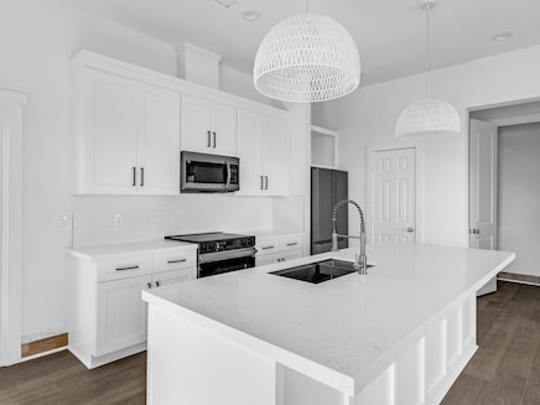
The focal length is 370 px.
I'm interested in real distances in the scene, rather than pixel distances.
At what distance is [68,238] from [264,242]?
1.87m

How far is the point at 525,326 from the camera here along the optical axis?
3706mm

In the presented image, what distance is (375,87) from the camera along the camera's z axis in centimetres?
508

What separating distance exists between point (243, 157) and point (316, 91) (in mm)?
2121

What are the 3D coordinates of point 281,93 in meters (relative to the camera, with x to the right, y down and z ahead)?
(0.07, -0.67, 2.26)

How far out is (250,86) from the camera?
4.68m

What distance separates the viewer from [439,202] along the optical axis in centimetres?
453

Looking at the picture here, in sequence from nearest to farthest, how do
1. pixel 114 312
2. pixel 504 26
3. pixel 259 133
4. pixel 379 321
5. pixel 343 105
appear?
pixel 379 321, pixel 114 312, pixel 504 26, pixel 259 133, pixel 343 105

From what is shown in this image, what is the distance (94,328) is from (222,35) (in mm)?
2818

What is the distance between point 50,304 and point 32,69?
6.15ft

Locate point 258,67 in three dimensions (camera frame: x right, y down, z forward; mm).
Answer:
(-54, -629, 1705)

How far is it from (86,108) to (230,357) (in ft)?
7.91

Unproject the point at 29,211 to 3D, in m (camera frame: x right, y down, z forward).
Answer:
(-1.88, 0.07, 2.89)

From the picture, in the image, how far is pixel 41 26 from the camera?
294 centimetres

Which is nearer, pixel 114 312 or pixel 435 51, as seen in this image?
pixel 114 312

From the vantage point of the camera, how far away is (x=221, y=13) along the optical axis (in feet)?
10.4

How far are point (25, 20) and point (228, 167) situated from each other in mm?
2055

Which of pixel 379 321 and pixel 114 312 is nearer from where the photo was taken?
pixel 379 321

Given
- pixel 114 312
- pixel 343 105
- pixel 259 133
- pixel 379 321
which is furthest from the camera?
pixel 343 105

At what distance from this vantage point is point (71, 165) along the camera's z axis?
3.09 m

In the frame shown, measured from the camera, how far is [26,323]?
2893 mm

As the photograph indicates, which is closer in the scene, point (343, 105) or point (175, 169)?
point (175, 169)

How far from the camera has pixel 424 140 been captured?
4595 millimetres
